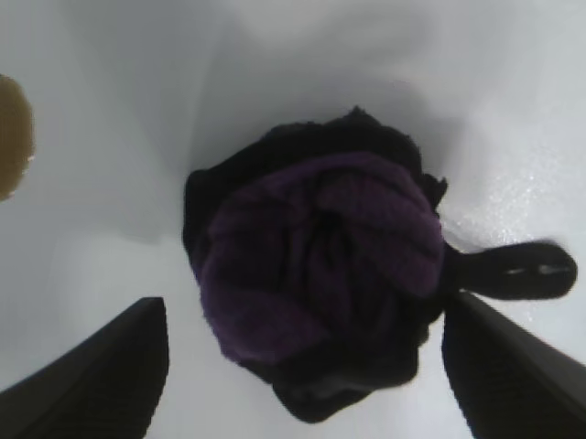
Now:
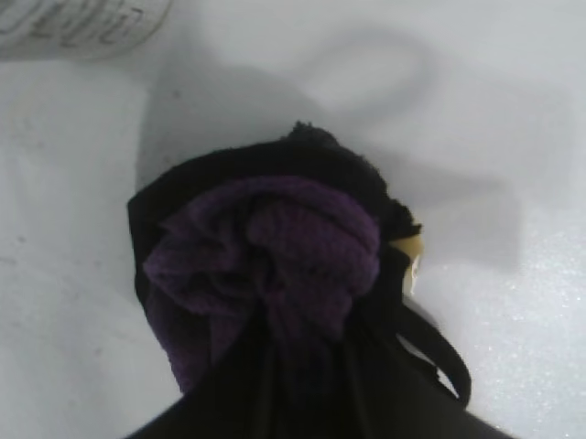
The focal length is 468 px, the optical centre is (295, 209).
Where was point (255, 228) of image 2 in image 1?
moved
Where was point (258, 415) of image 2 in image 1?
on the gripper
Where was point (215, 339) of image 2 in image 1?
moved
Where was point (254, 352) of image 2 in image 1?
on the gripper
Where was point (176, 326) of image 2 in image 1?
moved
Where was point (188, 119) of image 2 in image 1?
out of view
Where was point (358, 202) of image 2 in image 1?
moved
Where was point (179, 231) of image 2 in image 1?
moved
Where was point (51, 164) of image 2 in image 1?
out of view
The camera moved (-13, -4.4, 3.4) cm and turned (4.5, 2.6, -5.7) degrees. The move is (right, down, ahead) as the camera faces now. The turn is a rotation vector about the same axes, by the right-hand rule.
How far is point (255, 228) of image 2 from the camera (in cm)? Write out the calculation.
In image 1: it moved, so can't triangulate
Depth by eye: about 10.8 cm
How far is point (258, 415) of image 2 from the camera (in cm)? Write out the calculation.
In image 1: it moves with the camera, so can't triangulate
Depth by eye: about 6.8 cm
